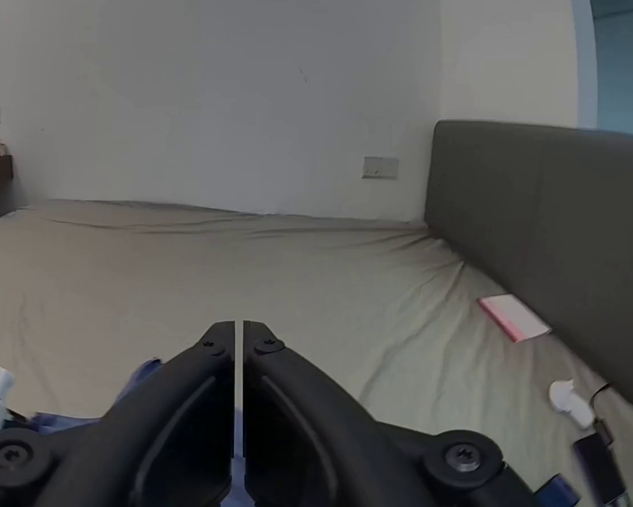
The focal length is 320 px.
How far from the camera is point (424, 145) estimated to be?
144.8 centimetres

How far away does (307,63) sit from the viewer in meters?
1.236

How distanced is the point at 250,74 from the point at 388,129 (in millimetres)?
673

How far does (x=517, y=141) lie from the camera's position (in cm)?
85.0

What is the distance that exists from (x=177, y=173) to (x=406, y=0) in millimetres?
1384

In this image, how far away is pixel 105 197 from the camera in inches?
52.62

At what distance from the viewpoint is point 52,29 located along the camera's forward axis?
3.071 feet

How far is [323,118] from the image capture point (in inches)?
52.79

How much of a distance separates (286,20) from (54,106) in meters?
1.244

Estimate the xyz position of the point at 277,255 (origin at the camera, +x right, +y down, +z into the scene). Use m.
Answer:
(-0.129, 0.008, 1.063)

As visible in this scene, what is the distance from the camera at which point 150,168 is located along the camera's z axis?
131.6 cm

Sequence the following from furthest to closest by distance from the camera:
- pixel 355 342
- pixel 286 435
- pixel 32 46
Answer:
1. pixel 32 46
2. pixel 355 342
3. pixel 286 435

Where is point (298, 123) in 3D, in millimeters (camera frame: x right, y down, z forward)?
(-67, -565, 1335)

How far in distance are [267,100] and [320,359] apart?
110.5cm

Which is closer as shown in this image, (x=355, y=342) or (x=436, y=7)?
(x=355, y=342)

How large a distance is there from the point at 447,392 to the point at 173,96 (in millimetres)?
1448

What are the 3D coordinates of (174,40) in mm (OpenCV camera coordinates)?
(-597, -938, 1101)

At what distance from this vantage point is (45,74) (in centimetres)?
102.4

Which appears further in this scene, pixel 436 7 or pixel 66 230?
pixel 436 7

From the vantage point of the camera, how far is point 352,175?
4.784 ft

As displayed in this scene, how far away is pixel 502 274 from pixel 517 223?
16.4cm

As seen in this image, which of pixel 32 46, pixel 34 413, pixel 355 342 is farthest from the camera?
pixel 32 46

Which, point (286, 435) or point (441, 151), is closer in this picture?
point (286, 435)
